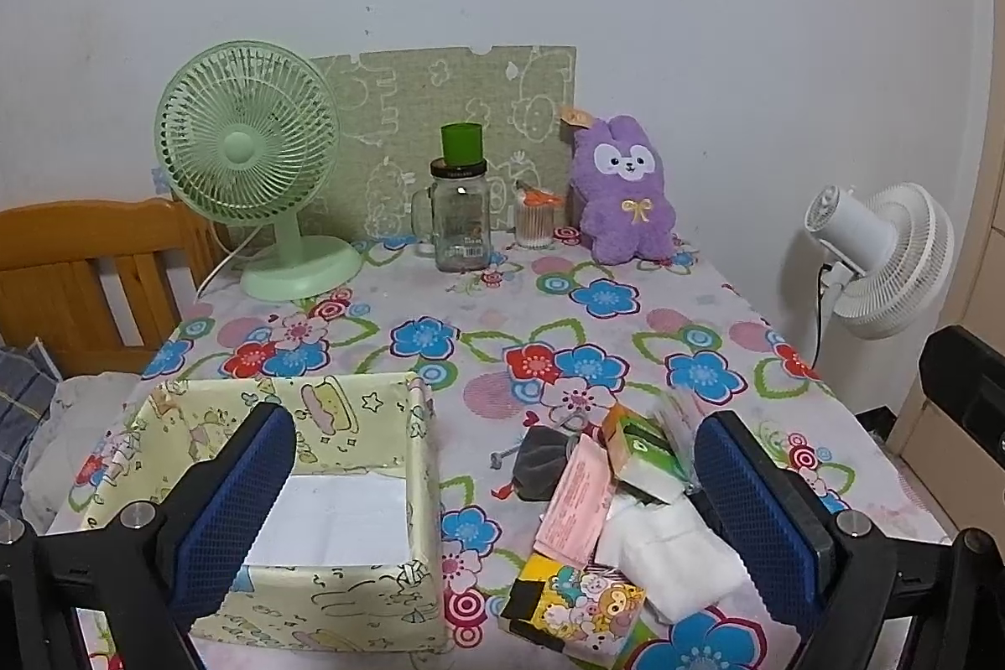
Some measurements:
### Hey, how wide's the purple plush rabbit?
Best guess: 12.5 centimeters.

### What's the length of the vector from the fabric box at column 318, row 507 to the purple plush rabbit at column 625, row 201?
~53.1 centimeters

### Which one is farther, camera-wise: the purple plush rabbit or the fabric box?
That's the purple plush rabbit.

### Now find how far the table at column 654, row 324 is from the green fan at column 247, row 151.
Close to 47.6 centimeters.

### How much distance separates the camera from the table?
54.7 centimeters.

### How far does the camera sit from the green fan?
49.2 centimeters.

